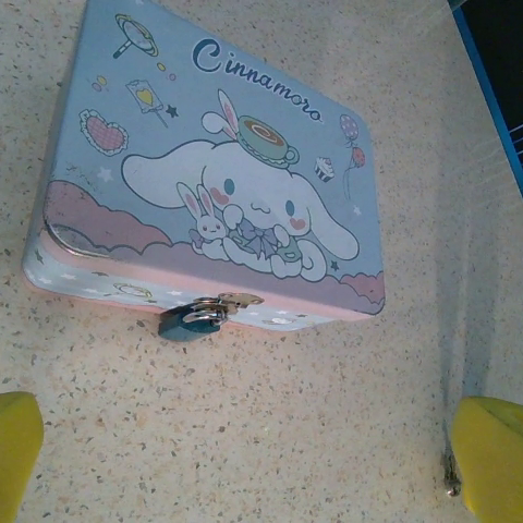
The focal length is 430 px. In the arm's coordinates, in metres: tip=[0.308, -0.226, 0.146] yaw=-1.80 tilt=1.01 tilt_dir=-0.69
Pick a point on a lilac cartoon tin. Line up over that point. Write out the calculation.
Lilac cartoon tin: pixel (204, 177)
Going straight down, the gripper lands at: (79, 422)
Gap right in the picture ≈ 0.017 m
Gap up in the picture ≈ 0.098 m
Picture right, in the arm's axes = (cos(yaw), sin(yaw)) = (cos(-1.80), sin(-1.80)) = (-0.227, -0.974)
Picture up, in the arm's axes = (-sin(yaw), cos(yaw)) = (0.974, -0.227)
Move = gap right × picture right + gap up × picture up = 0.017 × (-0.227, -0.974) + 0.098 × (0.974, -0.227) = (0.092, -0.039) m
New position = tip + move = (0.308, -0.226) + (0.092, -0.039) = (0.400, -0.265) m
Distance to move = √(0.092² + (-0.039)²) = 0.100 m
Already lined up (within 0.02 m)? 0.100 ≥ 0.02, so no
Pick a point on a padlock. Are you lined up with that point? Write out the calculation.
Padlock: pixel (190, 321)
Going straight down, the gripper lands at: (79, 422)
Gap right in the picture ≈ 0.038 m
Gap up in the picture ≈ 0.047 m
Picture right, in the arm's axes = (cos(yaw), sin(yaw)) = (cos(-1.80), sin(-1.80)) = (-0.227, -0.974)
Picture up, in the arm's axes = (-sin(yaw), cos(yaw)) = (0.974, -0.227)
Move = gap right × picture right + gap up × picture up = 0.038 × (-0.227, -0.974) + 0.047 × (0.974, -0.227) = (0.037, -0.048) m
New position = tip + move = (0.308, -0.226) + (0.037, -0.048) = (0.345, -0.274) m
Distance to move = √(0.037² + (-0.048)²) = 0.061 m
Lined up (within 0.02 m)? 0.061 ≥ 0.02, so no
